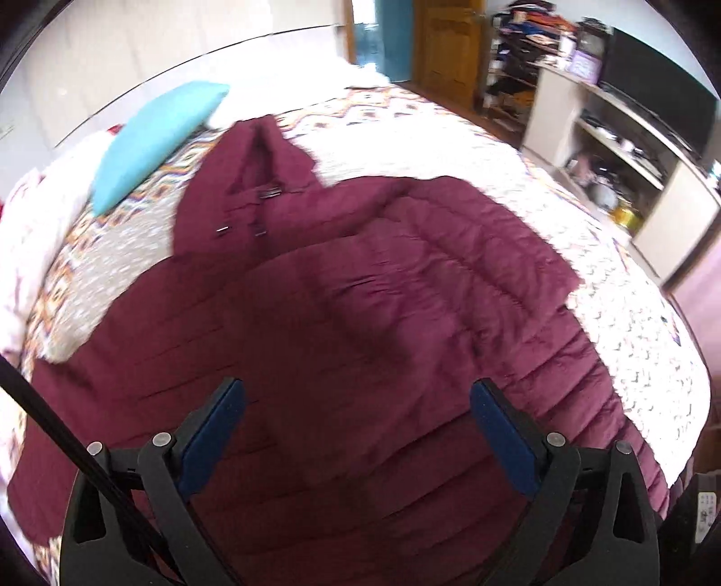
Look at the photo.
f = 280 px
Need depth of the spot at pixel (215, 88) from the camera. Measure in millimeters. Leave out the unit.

453

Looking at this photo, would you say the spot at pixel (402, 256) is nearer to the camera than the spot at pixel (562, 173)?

yes

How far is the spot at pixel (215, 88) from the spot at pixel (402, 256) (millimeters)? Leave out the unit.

663

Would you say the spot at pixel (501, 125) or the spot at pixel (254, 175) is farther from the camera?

spot at pixel (501, 125)

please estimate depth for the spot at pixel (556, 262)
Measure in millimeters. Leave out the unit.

210

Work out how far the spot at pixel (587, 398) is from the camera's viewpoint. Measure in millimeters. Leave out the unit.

176

